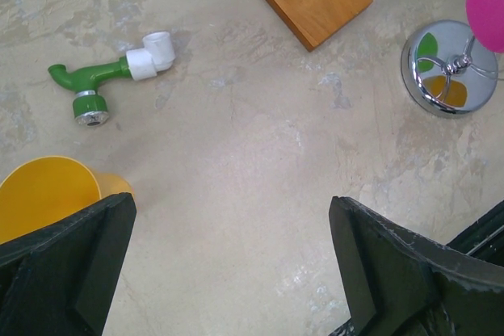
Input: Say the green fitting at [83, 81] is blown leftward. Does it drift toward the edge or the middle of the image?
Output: the edge
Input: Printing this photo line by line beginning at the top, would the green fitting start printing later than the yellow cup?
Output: no
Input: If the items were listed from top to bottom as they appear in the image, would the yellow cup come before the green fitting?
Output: no
